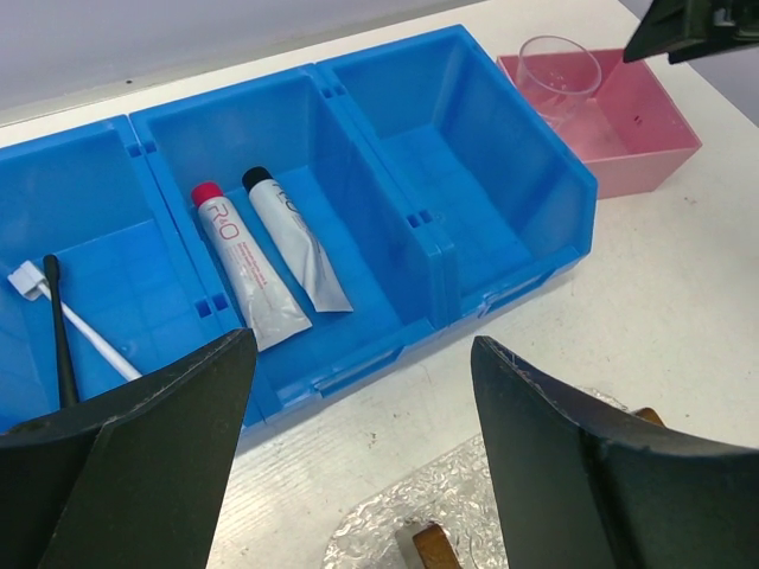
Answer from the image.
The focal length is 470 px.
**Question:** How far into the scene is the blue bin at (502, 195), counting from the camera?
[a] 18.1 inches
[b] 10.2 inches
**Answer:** a

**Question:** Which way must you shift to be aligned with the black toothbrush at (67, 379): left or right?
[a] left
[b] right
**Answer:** a

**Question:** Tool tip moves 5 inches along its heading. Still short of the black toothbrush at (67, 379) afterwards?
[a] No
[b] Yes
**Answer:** a

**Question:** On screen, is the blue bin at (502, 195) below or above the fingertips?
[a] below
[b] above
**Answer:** b

